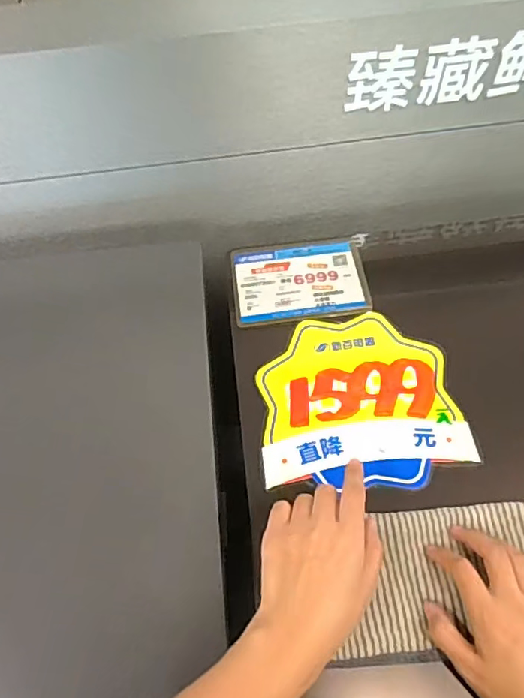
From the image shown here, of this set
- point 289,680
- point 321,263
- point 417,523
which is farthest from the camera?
point 321,263

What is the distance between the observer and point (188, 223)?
2.563 ft

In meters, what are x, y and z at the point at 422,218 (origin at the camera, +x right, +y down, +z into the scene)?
(0.252, -0.206, 0.828)

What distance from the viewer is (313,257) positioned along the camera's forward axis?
2.102 ft

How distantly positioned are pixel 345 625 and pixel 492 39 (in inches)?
24.37

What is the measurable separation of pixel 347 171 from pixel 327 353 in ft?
0.970

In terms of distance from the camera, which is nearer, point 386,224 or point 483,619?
point 483,619

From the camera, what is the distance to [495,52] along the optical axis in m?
0.603

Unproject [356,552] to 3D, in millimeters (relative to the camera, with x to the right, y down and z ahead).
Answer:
(69, 149, 384)

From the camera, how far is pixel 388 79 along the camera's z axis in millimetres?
612

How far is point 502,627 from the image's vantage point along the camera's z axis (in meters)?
0.393

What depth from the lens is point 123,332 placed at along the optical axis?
906 mm

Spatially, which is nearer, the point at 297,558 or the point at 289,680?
the point at 289,680

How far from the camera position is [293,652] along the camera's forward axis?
35.0 cm

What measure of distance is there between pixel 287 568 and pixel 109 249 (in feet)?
1.936

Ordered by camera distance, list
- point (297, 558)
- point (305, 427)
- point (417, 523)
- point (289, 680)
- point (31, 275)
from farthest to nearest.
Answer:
point (31, 275), point (305, 427), point (417, 523), point (297, 558), point (289, 680)

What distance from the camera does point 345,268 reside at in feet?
2.063

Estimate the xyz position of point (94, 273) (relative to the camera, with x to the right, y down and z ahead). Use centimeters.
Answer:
(-26.7, -12.0, 84.0)

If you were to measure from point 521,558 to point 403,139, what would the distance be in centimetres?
52.1

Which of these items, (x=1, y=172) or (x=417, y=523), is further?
(x=1, y=172)

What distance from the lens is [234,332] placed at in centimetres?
58.7

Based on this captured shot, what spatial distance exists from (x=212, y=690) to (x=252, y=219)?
0.608 meters

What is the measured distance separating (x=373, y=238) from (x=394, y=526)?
0.498m
